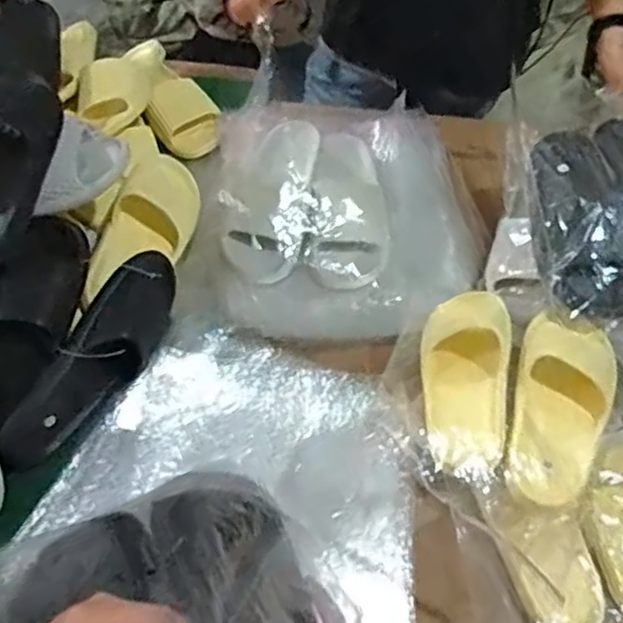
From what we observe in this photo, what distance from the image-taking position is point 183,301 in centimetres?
83.7

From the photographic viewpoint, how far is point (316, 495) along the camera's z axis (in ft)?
2.35

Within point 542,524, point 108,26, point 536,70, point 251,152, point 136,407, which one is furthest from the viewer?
point 108,26

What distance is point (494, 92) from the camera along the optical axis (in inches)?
42.31

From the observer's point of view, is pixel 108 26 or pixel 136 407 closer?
pixel 136 407

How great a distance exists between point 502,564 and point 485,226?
47.6 centimetres

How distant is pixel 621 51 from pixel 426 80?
293 mm

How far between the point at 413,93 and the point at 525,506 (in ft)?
2.33

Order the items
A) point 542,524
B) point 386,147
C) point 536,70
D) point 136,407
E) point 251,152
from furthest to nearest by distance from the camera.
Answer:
point 536,70, point 386,147, point 251,152, point 136,407, point 542,524

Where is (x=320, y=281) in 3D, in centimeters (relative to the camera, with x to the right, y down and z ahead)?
(1.1, -3.8, 83.9)

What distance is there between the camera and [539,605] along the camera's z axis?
0.64 meters

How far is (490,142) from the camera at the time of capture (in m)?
1.03

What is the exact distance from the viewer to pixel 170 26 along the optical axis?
6.630 ft

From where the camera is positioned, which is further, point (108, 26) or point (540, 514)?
point (108, 26)

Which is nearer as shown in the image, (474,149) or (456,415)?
(456,415)

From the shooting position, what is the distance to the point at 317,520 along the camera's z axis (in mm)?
705

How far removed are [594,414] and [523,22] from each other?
25.11 inches

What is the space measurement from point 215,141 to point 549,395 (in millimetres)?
590

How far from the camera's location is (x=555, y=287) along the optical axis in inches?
29.17

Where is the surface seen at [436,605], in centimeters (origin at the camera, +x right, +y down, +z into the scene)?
(12.7, 29.9, 67.5)

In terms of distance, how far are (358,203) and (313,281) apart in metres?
0.12

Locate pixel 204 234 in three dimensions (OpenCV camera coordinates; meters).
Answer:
(-0.139, -0.100, 0.863)

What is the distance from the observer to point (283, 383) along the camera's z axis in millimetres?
788
